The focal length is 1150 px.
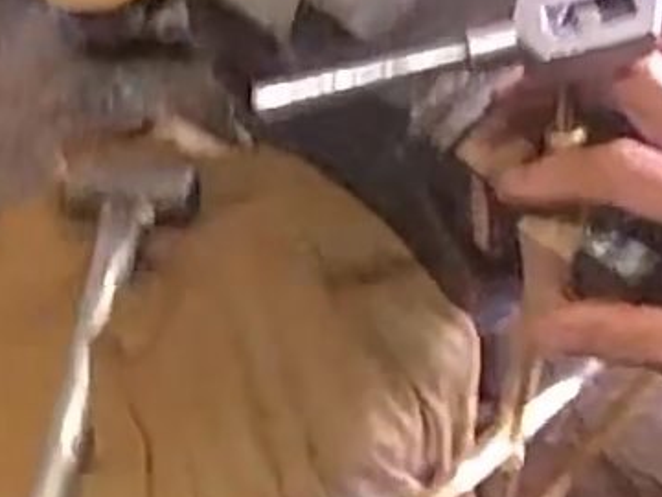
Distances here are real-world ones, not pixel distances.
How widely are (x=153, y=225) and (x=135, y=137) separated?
0.073 metres

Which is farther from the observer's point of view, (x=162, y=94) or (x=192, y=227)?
(x=162, y=94)

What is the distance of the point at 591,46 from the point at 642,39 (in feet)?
0.055

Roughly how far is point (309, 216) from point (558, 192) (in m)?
0.229

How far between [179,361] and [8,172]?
193 mm

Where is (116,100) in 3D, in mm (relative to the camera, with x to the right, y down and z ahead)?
(-129, -90, 703)

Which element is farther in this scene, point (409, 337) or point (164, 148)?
point (164, 148)

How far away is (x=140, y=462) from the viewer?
58.1 cm

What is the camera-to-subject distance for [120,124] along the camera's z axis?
0.694 metres

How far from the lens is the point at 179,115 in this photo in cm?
68.2

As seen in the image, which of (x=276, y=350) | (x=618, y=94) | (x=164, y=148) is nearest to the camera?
(x=618, y=94)

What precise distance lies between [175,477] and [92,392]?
61mm

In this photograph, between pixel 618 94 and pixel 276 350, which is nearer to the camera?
pixel 618 94

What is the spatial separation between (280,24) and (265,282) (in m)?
0.129

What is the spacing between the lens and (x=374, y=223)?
59.1cm

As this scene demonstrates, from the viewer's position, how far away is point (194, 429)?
58.0 cm

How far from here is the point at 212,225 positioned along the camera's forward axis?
2.025 ft

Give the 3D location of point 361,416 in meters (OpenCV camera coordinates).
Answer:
(0.015, 0.084, 0.577)

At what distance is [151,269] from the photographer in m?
0.619

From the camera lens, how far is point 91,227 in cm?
67.1

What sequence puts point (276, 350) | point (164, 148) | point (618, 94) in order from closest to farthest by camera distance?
1. point (618, 94)
2. point (276, 350)
3. point (164, 148)

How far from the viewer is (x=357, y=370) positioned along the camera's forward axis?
57.8 cm

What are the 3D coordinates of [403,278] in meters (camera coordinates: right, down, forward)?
(0.037, 0.015, 0.580)
